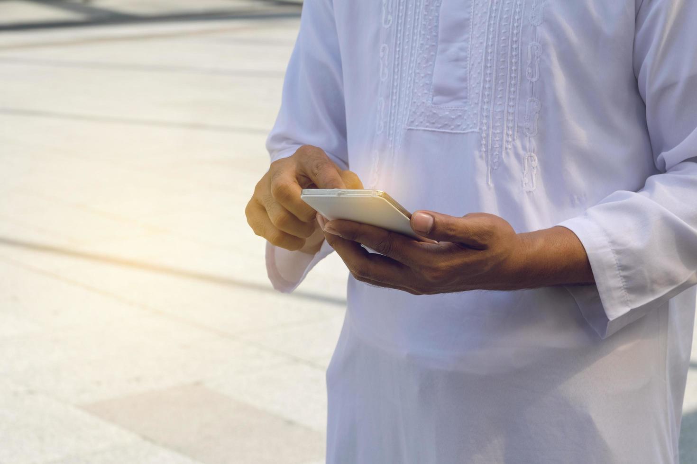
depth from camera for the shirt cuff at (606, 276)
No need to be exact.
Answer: About 1.3 metres.
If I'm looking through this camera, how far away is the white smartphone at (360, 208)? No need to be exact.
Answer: About 1.2 metres.
